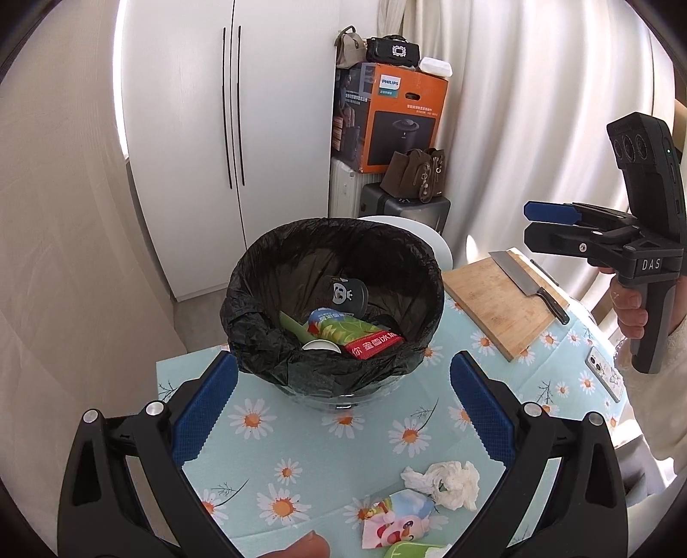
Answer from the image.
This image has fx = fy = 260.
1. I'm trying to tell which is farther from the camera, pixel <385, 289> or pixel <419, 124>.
Pixel <419, 124> lies farther out.
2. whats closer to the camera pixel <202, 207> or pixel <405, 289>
Pixel <405, 289> is in front.
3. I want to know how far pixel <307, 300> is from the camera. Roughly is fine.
The camera is 0.44 m from pixel <307, 300>.
